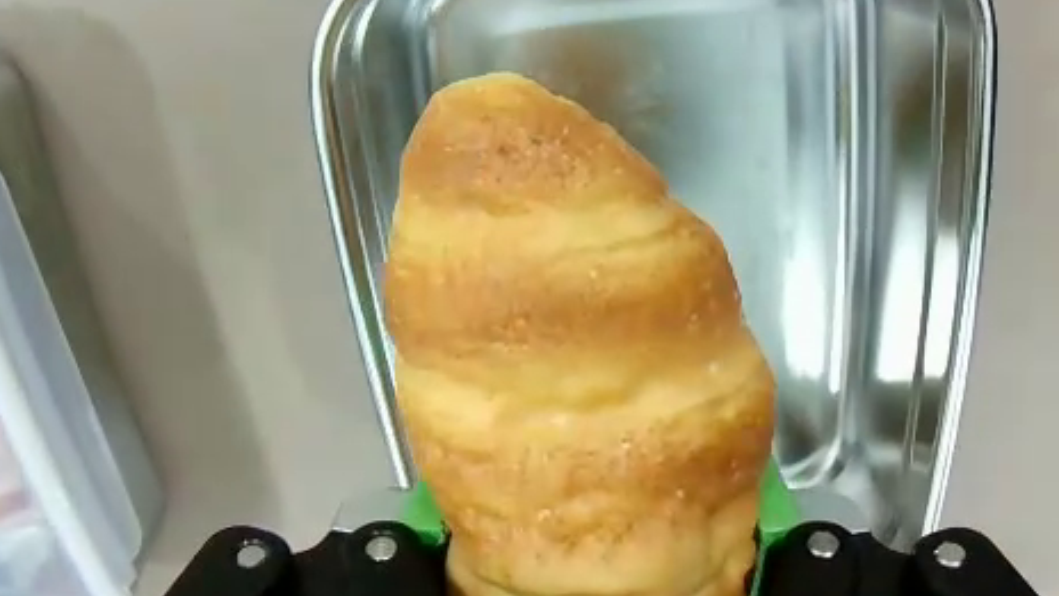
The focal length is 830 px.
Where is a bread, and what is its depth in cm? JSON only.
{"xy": [576, 382], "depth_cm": 9.3}
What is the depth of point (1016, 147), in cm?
20.8
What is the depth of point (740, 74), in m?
0.198
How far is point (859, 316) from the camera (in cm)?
21.4
